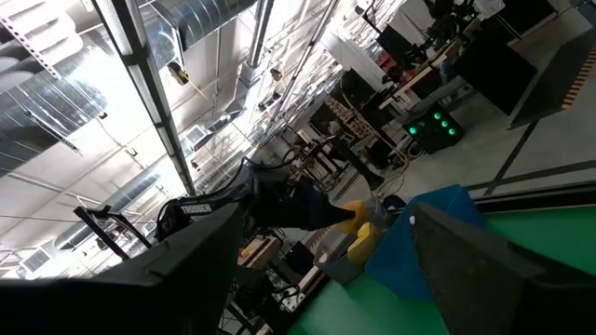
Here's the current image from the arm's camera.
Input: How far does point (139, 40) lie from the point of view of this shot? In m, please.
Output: Estimated at 2.065 m.
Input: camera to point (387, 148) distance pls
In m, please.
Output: Approximately 4.279 m.
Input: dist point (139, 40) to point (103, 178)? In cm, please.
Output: 276.0 cm or so.
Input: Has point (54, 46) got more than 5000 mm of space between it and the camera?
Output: No
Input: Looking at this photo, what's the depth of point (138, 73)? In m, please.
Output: 2.388 m or so.
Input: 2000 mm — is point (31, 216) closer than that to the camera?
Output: No
